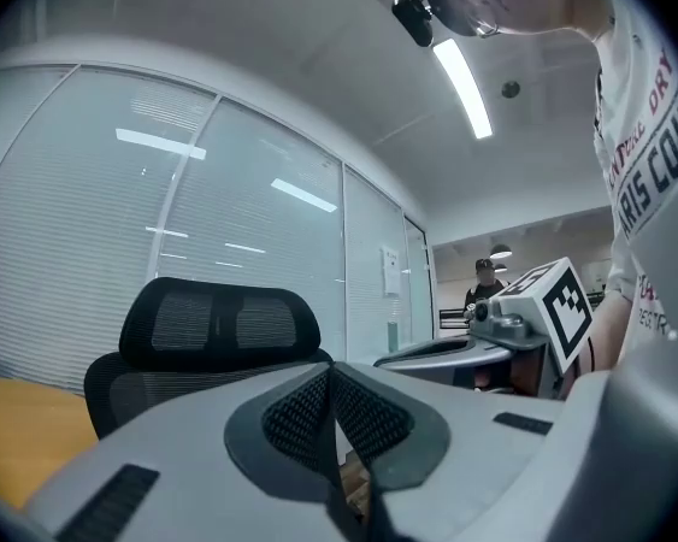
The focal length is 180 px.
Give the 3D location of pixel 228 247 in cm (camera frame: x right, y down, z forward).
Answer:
(-49.7, -10.9, 73.6)

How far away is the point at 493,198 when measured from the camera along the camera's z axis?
7.053ft

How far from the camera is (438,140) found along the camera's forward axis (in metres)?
2.122

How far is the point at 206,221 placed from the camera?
679 mm

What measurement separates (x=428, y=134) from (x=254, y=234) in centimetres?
268.1

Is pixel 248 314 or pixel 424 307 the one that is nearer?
pixel 248 314

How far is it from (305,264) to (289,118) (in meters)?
1.110

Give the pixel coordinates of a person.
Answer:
(484, 282)

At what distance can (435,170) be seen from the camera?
2716 mm

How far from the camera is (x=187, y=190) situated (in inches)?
24.52

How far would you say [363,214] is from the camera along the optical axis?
152.2cm

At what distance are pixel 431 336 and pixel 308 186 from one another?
2.498 metres

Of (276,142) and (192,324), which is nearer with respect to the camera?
(192,324)

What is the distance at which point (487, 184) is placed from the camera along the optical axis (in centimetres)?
220.6

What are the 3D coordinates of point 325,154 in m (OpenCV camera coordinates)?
(-0.100, -0.942, 1.331)

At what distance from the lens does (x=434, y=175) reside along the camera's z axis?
2780 mm

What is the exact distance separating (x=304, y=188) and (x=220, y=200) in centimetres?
53.7

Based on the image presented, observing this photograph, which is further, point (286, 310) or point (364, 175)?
point (364, 175)
